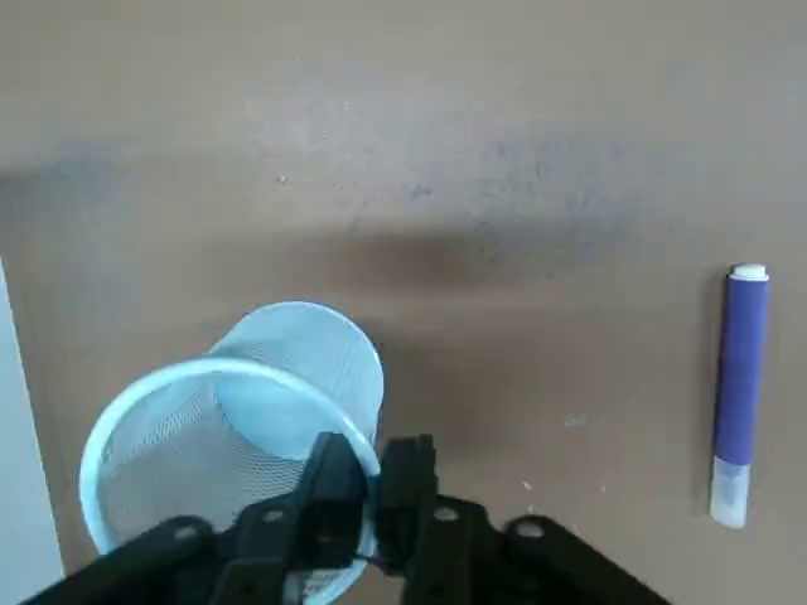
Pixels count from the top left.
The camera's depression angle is 78°.
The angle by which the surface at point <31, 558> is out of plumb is 89°.
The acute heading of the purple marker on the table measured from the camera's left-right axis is 86°.
